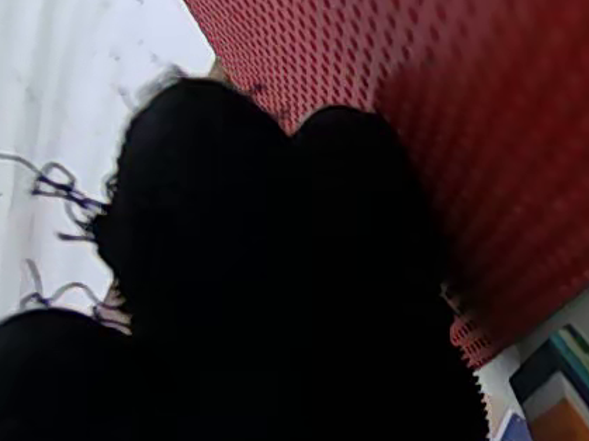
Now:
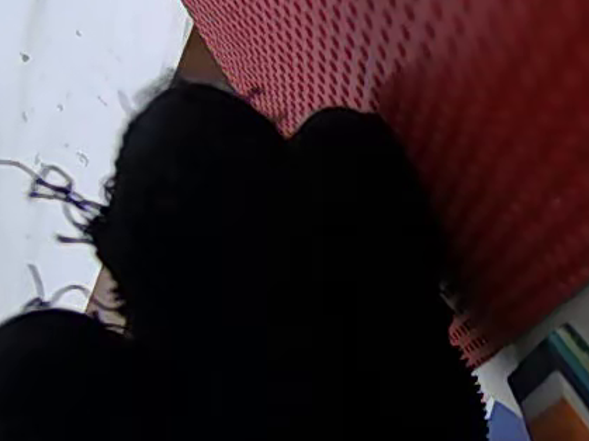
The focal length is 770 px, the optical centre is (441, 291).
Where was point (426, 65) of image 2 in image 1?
on the gripper
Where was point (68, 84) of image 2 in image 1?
out of view
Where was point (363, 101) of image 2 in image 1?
on the gripper
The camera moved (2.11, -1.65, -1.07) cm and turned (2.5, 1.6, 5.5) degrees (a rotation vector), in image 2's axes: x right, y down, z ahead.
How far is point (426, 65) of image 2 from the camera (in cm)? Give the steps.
Same point in image 1: it moves with the camera, so can't triangulate
Estimated depth ≈ 8.9 cm
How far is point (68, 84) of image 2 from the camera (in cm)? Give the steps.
Same point in image 1: out of view, so can't triangulate
Estimated depth ≈ 35.7 cm
